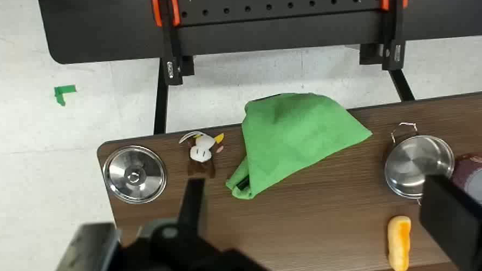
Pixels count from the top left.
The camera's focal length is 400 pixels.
The plush toy at (x=206, y=145) has a depth from the camera of 58.9 cm.
The steel pot at (x=420, y=156) has a depth from the camera of 58.3 cm.
The metal lid at (x=134, y=171) has a width of 9.7 cm.
